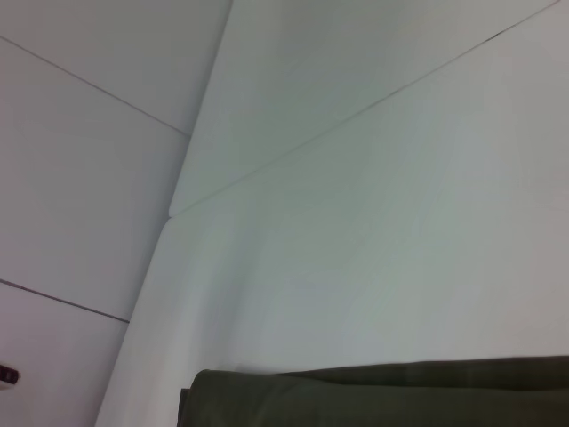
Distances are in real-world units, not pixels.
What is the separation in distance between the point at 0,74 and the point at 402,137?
0.78m

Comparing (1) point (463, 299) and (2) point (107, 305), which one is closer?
(1) point (463, 299)

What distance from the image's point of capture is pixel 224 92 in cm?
104.5

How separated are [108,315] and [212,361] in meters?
0.42

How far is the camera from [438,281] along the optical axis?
0.39 meters

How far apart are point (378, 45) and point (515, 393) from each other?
42.7 cm

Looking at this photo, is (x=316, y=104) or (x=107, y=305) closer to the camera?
(x=316, y=104)

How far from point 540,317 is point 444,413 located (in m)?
0.08

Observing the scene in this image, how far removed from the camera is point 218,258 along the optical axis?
2.442 feet

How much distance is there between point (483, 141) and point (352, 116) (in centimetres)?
20.4

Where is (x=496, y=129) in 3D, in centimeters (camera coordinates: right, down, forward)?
(15.5, -6.4, 40.7)

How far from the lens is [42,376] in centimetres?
90.3

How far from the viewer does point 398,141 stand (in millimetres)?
503

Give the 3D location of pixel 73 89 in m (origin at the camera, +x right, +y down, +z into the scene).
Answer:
(-0.407, -0.235, 1.020)

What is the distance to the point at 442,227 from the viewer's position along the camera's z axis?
0.41m

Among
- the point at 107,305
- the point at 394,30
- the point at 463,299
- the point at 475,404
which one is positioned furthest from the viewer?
the point at 107,305

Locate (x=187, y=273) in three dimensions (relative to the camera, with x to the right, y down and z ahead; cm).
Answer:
(-15.7, 8.9, 82.0)

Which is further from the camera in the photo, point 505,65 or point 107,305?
point 107,305

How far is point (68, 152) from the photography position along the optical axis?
0.99 metres

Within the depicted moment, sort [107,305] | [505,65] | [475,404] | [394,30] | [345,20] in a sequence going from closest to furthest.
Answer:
[475,404]
[505,65]
[394,30]
[345,20]
[107,305]

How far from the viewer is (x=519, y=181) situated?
1.210ft

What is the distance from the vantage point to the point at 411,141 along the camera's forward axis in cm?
48.7

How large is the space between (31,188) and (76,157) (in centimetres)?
9.7
